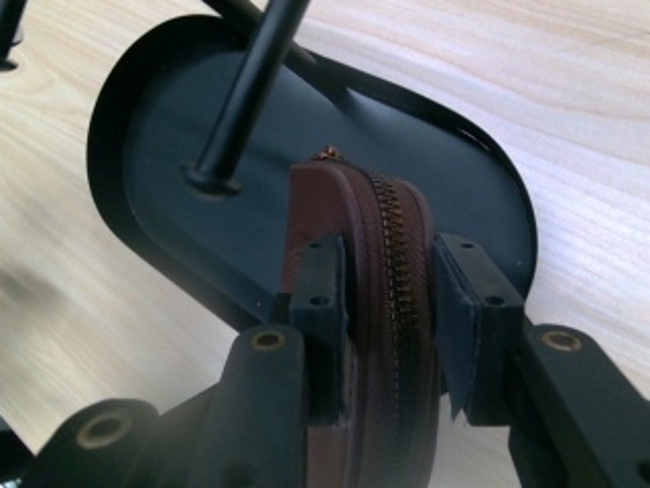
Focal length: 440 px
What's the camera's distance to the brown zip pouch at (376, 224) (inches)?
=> Approx. 4.9 inches.
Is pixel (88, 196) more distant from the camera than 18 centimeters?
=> Yep.
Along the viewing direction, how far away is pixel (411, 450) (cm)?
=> Approx. 10.1 centimeters.
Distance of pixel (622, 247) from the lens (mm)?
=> Approx. 194 millimeters.
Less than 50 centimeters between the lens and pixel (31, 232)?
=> Yep.
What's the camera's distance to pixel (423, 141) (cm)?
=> Approx. 23.4 centimeters.
